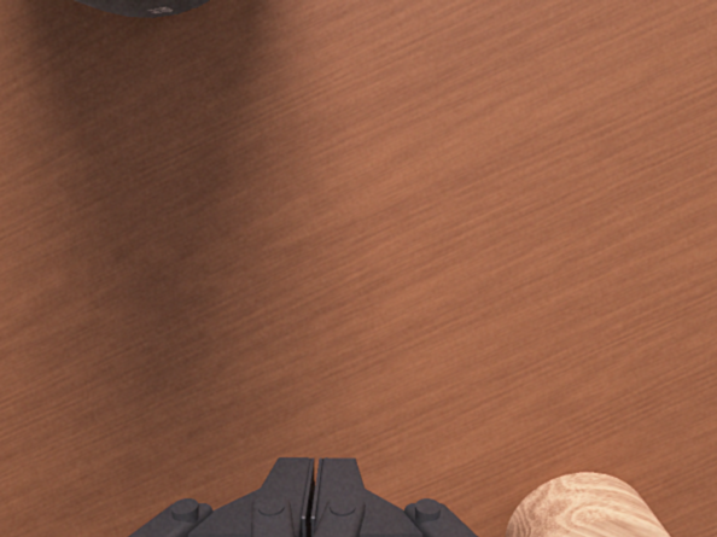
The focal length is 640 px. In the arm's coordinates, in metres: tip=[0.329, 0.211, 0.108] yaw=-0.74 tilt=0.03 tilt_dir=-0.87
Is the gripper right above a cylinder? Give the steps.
Cylinder: at (589, 533)
Spot straight below the gripper: (325, 384)
Gap right in the picture ~ 0.074 m
Gap up in the picture ~ -0.035 m
Picture right, in the arm's axes = (cos(yaw), sin(yaw)) = (cos(-0.74), sin(-0.74)) = (0.738, -0.674)
Picture up, in the arm's axes = (-sin(yaw), cos(yaw)) = (0.674, 0.738)
Move = gap right * picture right + gap up * picture up = 0.074 * (0.738, -0.674) + (-0.035) * (0.674, 0.738) = (0.031, -0.076) m
Target = tip + move = (0.329, 0.211) + (0.031, -0.076) = (0.360, 0.135) m
Length of the move = sqrt(0.031**2 + (-0.076)**2) = 0.082 m
Lined up (within 0.02 m)? 0.082 >= 0.02, so no
